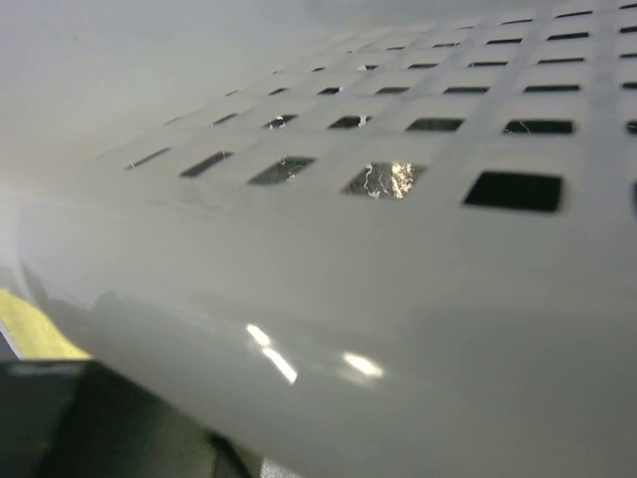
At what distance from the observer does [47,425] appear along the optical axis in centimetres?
3.1

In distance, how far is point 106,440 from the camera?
1.54 inches

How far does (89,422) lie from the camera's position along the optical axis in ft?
0.120

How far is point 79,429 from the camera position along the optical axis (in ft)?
0.115

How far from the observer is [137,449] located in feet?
0.149

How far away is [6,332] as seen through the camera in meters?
0.441

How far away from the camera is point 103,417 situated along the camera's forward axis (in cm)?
3.9

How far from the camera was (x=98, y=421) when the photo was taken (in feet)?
0.124

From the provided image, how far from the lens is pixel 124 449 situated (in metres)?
0.043
